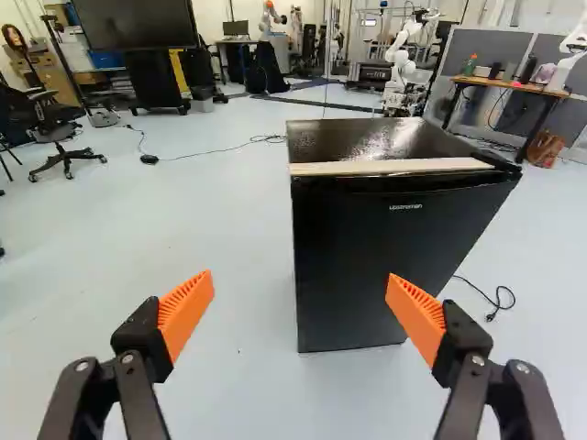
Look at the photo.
Please compare the closed door seen at (390, 260) and the wooden-topped desk seen at (505, 86) and say which is nearer to the camera.
the closed door
Please compare the large dark screen seen at (133, 36) and the pale floor seen at (219, 215) and say which is nearer to the camera.
the pale floor
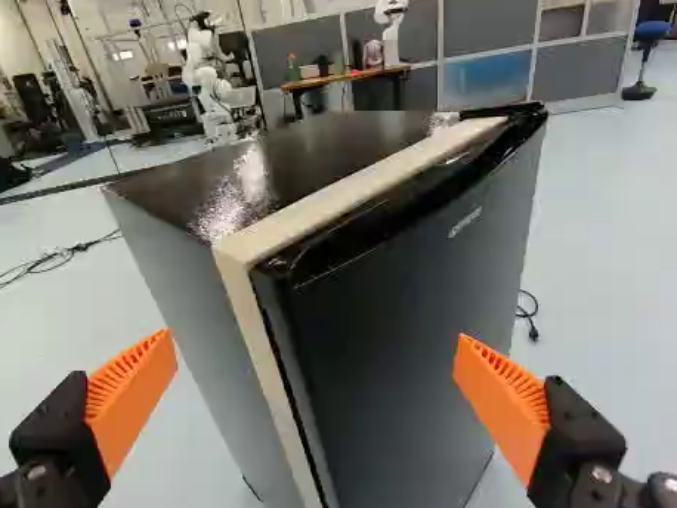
Please compare the surface at (49, 263) and the fridge seen at (401, 321) and say which is nearer to the camera.
the fridge seen at (401, 321)
Please compare the surface at (62, 499) and the surface at (225, 325) and say which is nearer to the camera.
the surface at (62, 499)
